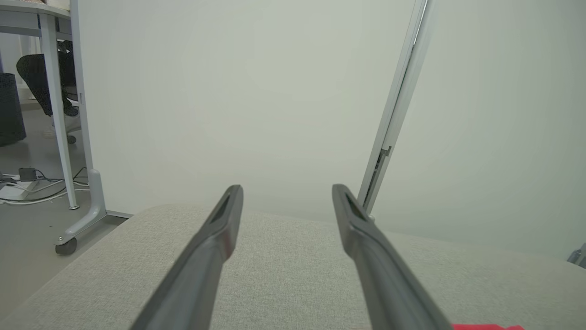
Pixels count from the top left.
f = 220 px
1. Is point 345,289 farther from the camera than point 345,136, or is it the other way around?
point 345,136
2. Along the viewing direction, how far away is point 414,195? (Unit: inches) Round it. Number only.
31
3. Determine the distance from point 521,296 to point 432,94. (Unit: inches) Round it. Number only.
22
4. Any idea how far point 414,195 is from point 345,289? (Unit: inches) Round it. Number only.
24
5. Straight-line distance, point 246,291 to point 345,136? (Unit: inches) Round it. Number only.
23
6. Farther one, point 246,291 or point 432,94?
point 432,94
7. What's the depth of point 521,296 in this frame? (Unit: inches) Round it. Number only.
14
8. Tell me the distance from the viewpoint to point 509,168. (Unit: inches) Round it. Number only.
29
